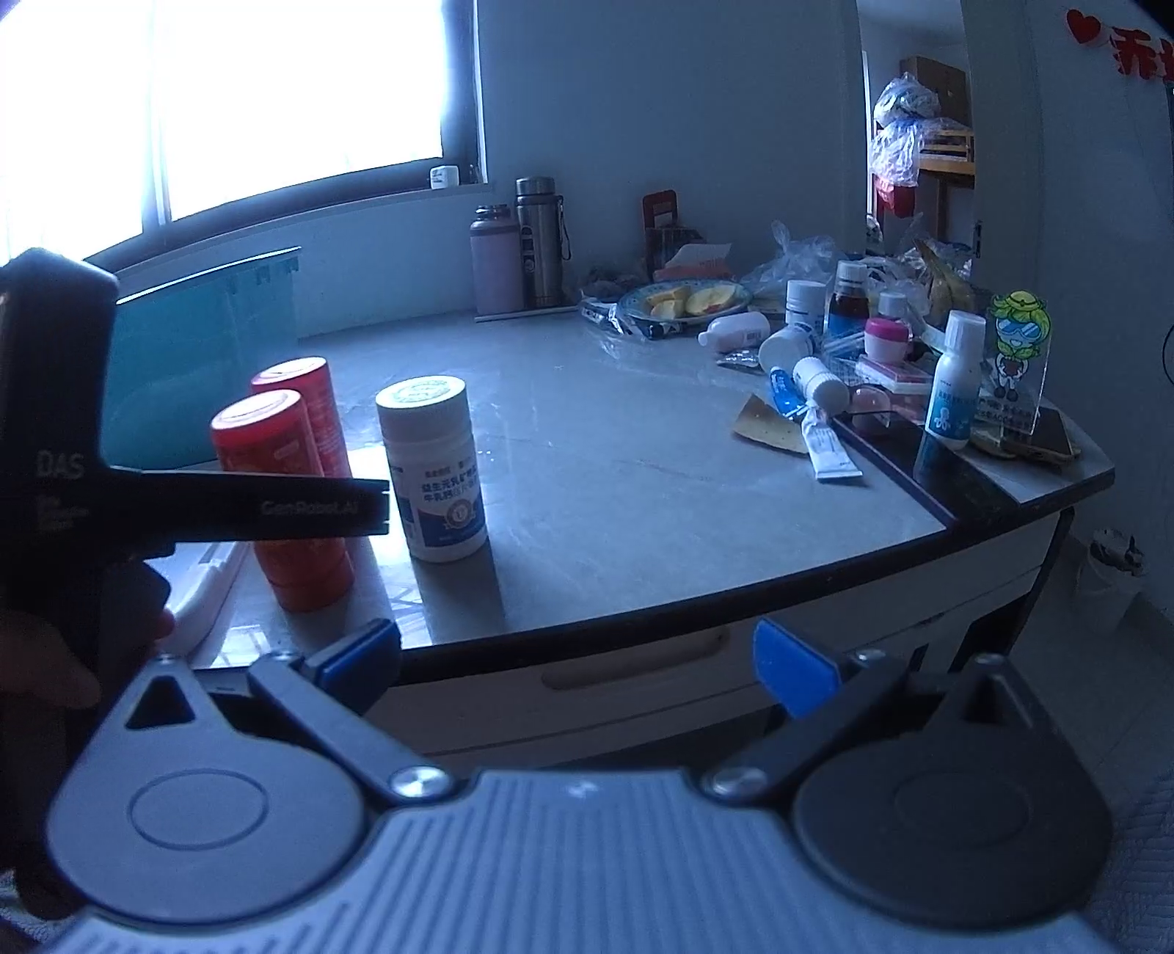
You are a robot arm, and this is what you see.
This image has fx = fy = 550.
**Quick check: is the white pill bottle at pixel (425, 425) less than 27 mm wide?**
nope

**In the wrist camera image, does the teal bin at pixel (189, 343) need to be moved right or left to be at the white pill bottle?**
right

